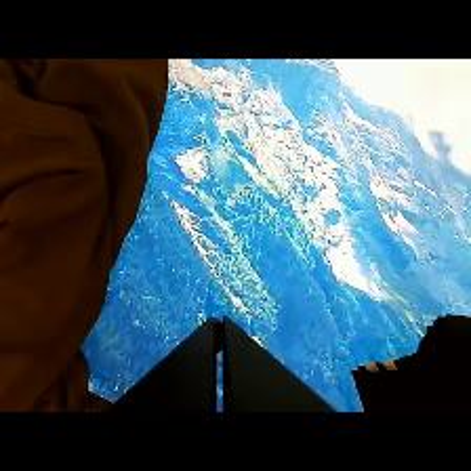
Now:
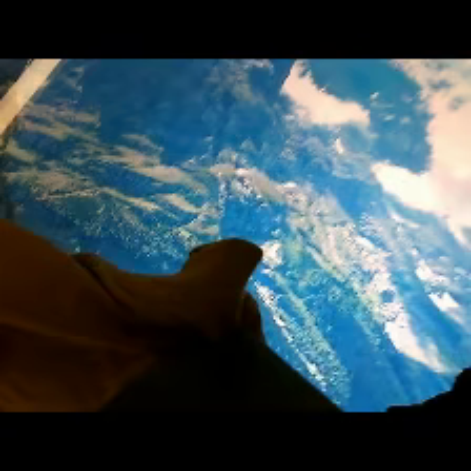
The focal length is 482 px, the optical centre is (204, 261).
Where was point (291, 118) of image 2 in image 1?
out of view
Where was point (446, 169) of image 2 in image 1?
out of view
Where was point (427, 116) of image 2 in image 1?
out of view
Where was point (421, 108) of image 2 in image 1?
out of view
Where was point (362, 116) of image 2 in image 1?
out of view
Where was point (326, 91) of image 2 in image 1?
out of view
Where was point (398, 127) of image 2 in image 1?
out of view
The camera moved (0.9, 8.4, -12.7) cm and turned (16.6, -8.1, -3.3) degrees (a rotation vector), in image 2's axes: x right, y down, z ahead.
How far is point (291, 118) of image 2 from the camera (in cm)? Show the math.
Match in image 1: out of view, so can't triangulate
Depth ≈ 68.5 cm
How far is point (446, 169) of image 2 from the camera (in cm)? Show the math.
Match in image 1: out of view, so can't triangulate
Depth ≈ 64.8 cm
